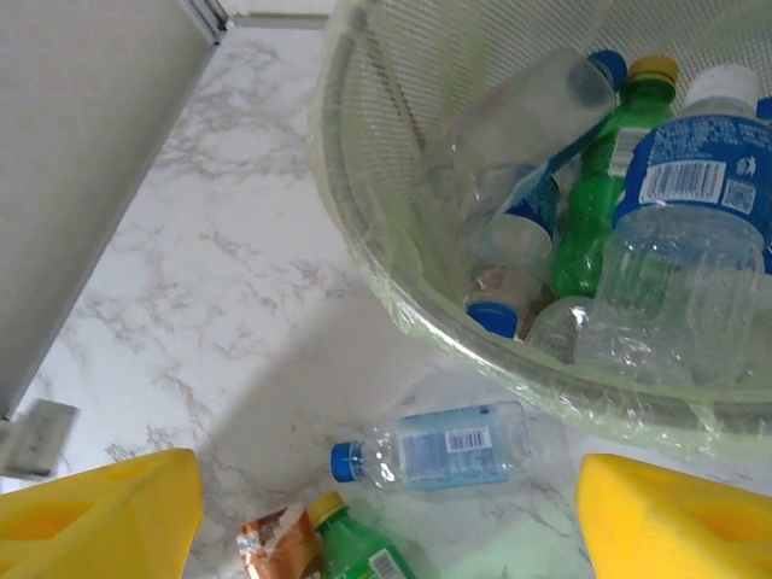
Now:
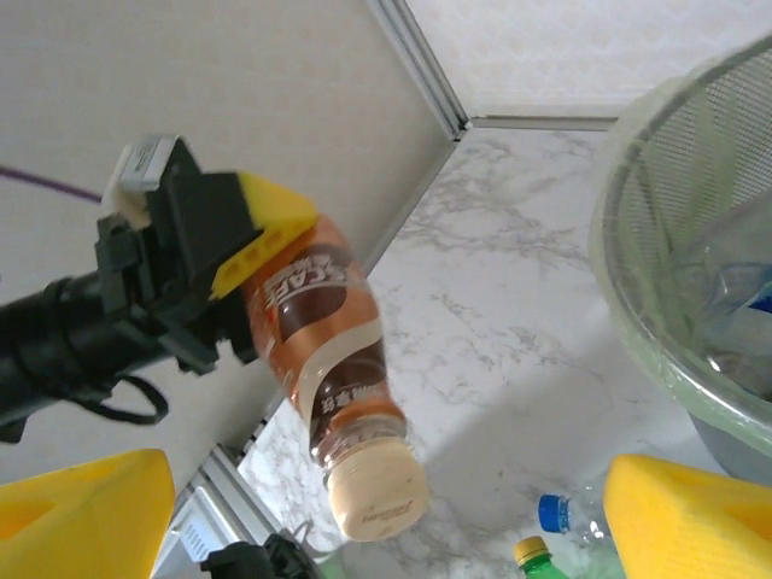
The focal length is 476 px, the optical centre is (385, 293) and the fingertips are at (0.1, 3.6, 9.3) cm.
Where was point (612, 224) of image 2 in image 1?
[332, 116]
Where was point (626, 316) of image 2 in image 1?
[351, 241]
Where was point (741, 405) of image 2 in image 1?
[480, 348]
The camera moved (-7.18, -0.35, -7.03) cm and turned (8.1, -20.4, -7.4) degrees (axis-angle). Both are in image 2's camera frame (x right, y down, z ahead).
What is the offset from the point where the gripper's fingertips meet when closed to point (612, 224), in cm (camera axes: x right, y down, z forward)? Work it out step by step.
Match in image 1: (332, 116)
Lens distortion: small
Corrected for the turn = (332, 116) rotated by (-8.1, 20.4, 7.4) degrees = (522, 191)
Disparity in x = 522 − 612 = -90 px
Pixels from centre = 522 − 385 = 137 px
Depth = (focal length × move right − pixels from centre × move ahead) ÷ disparity = (476 × (-7.18) − 137 × (-7.03)) ÷ (-90) = (-3417.68 − (-963.11)) ÷ (-90) = -2454.57 ÷ (-90) = 27.3 cm
Right of the camera = (x − centre x) × depth ÷ focal length = (612 − 385) × 27.3 ÷ 476 = 13.0 cm
Down from the camera = (y − centre y) × depth ÷ focal length = (224 − 293) × 27.3 ÷ 476 = -4.0 cm
From the fingertips = (right, down, depth) − fingertips = (13.0, -4.0, 27.3) − (0.1, 3.6, 9.3) = (12.9, -7.6, 18.0) cm
Between the fingers? no
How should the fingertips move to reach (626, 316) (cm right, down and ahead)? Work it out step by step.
Match in image 1: (351, 241)
Lens distortion: small
Corrected for the turn = (351, 241) rotated by (-8.1, 20.4, 7.4) degrees = (527, 316)
Disparity in x = 527 − 626 = -99 px
Pixels from centre = 527 − 385 = 142 px
Depth = (focal length × move right − pixels from centre × move ahead) ÷ disparity = (476 × (-7.18) − 142 × (-7.03)) ÷ (-99) = (-3417.68 − (-998.26)) ÷ (-99) = -2419.42 ÷ (-99) = 24.4 cm
Right of the camera = (x − centre x) × depth ÷ focal length = (626 − 385) × 24.4 ÷ 476 = 12.4 cm
Down from the camera = (y − centre y) × depth ÷ focal length = (316 − 293) × 24.4 ÷ 476 = 1.2 cm
From the fingertips = (right, down, depth) − fingertips = (12.4, 1.2, 24.4) − (0.1, 3.6, 9.3) = (12.3, -2.4, 15.1) cm
Between the fingers? no
